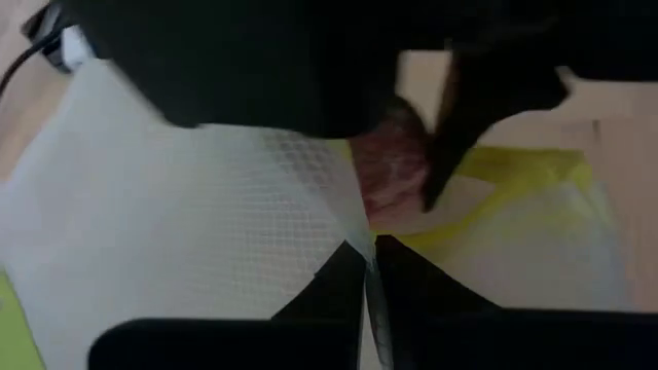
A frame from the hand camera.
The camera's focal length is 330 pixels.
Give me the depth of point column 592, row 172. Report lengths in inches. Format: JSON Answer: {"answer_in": 6.7}
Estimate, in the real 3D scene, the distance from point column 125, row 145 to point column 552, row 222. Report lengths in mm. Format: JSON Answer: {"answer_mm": 263}
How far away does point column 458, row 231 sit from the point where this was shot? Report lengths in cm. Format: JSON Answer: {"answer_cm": 17.5}
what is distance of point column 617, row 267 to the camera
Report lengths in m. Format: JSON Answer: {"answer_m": 0.156}
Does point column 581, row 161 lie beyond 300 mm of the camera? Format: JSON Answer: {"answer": false}
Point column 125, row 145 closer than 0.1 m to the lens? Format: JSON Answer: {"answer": false}
